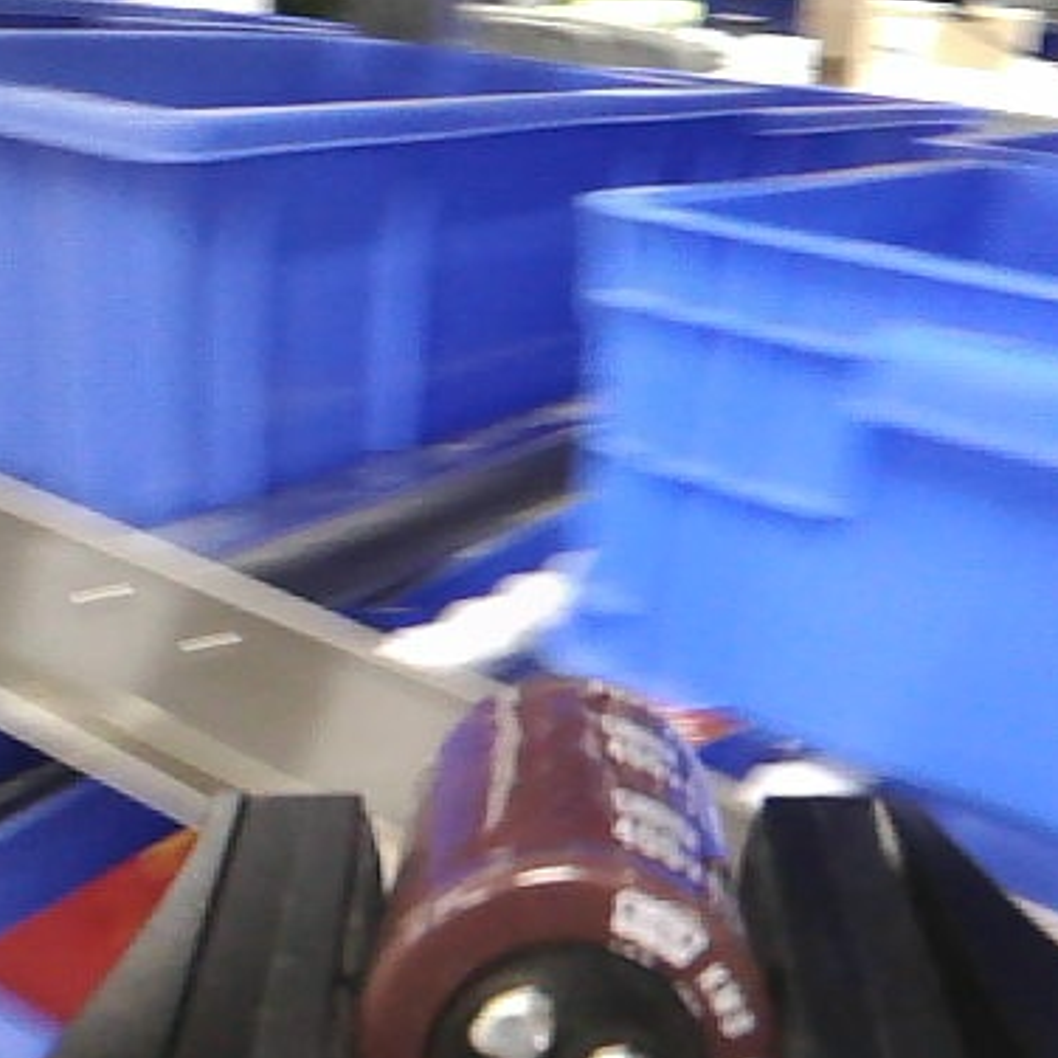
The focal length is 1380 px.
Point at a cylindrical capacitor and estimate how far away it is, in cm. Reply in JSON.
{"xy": [566, 1014], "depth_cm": 10.3}
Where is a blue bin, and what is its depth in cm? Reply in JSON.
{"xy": [1036, 493], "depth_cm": 37.4}
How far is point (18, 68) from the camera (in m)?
0.735
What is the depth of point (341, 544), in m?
0.564
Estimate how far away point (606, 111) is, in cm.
67.6
